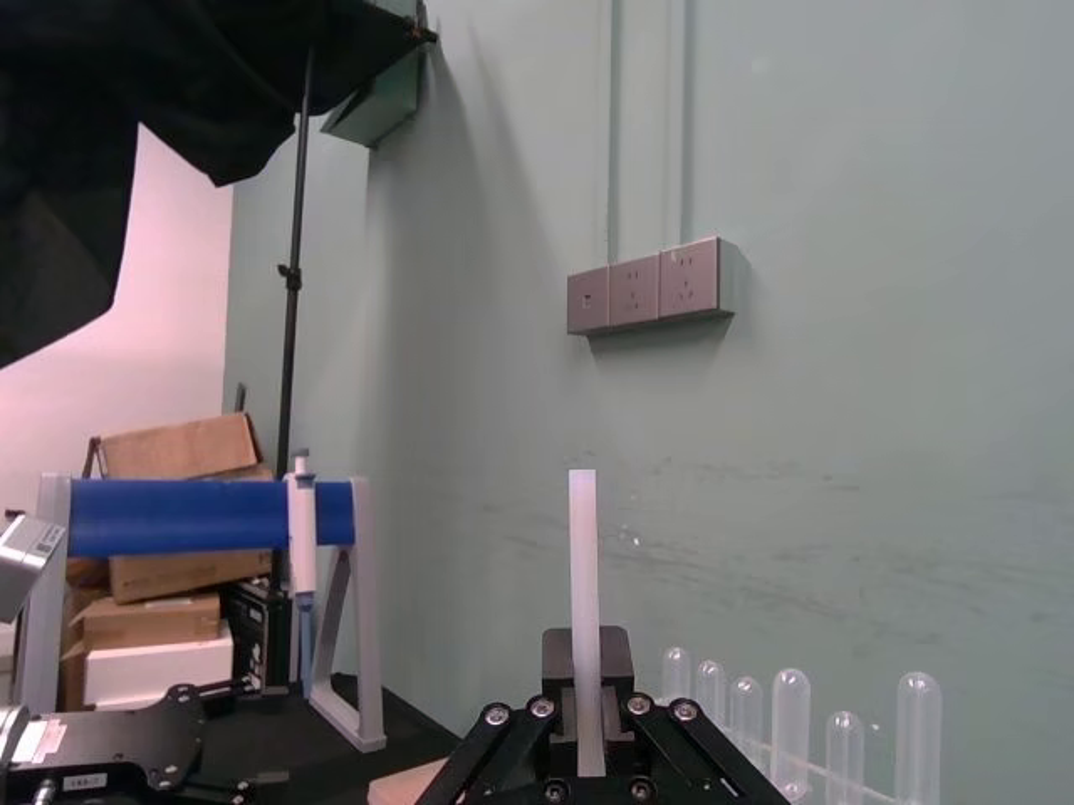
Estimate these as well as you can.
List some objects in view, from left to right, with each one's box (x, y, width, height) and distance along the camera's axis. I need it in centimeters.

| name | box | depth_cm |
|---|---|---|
| black cloth | [0, 0, 414, 367] | 127.8 |
| cardboard box | [76, 594, 144, 57] | 159.7 |
| white box | [84, 622, 149, 84] | 157.4 |
| cardboard box | [84, 414, 190, 190] | 176.7 |
| wall power socket | [660, 236, 70, 83] | 80.0 |
| clear test tube | [661, 647, 32, 56] | 32.9 |
| clear test tube | [695, 659, 32, 69] | 31.2 |
| clear test tube | [730, 676, 34, 94] | 29.1 |
| clear test tube | [770, 669, 41, 133] | 27.1 |
| clear test tube | [826, 711, 38, 94] | 25.4 |
| clear test tube | [894, 673, 47, 132] | 24.2 |

